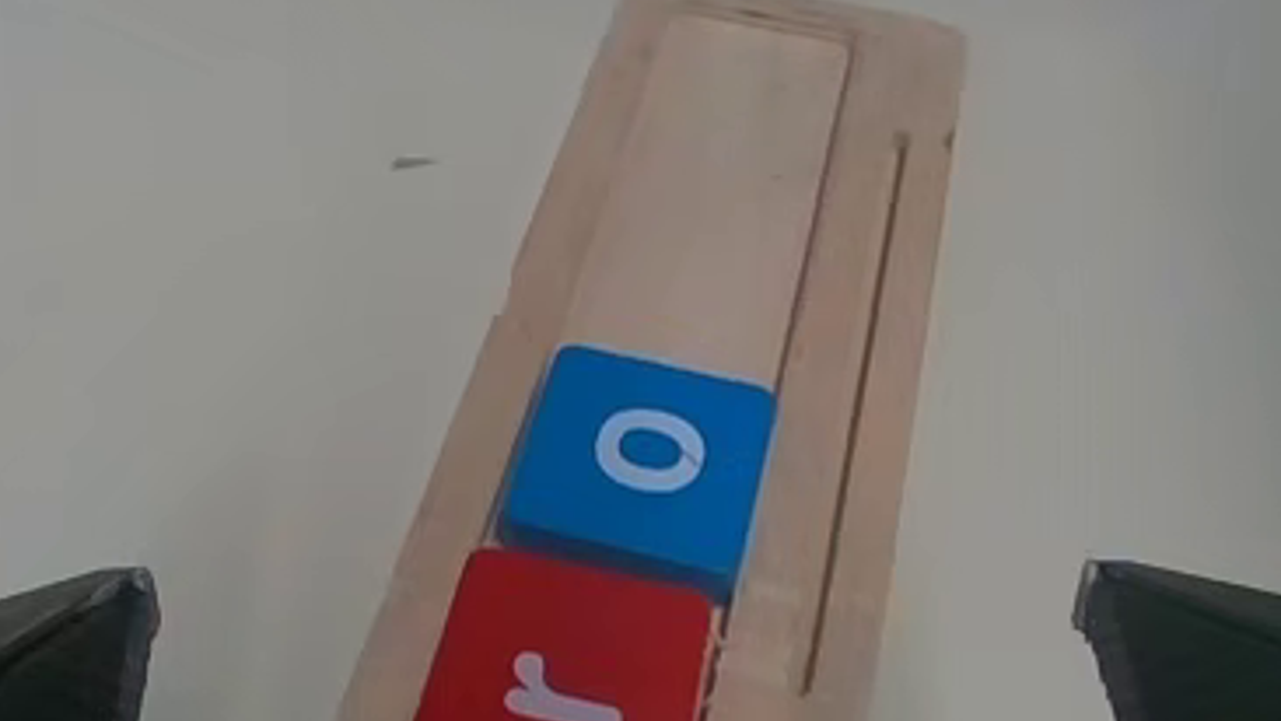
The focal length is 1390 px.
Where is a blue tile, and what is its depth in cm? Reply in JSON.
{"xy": [638, 467], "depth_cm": 16.1}
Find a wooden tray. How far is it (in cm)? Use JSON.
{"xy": [740, 204], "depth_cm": 19.7}
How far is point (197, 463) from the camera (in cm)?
17.4
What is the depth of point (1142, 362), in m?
0.187
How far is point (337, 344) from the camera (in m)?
0.186
